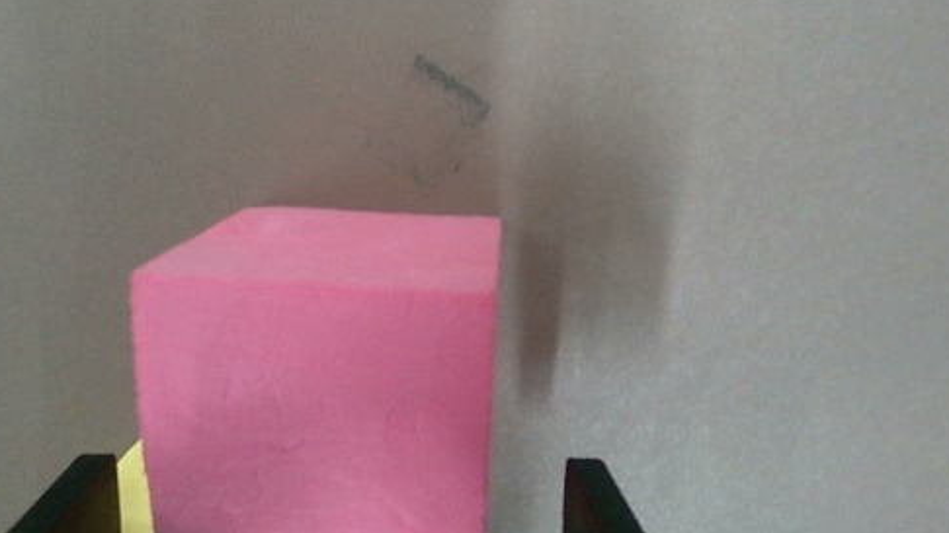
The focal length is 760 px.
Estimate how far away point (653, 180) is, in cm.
16.4
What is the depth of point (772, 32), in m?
0.156
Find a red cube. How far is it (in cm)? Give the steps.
Pixel: (321, 412)
Opposite edges: (136, 407), (491, 425)
Size in pixels = √((491 - 136)² + (425 - 407)²) = 355 px
Actual size ≈ 5.7 cm
Distance from the camera = focal length × actual size / size in pixels = 760 × 5.7 / 355 = 12.2 cm
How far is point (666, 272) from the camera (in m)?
0.167
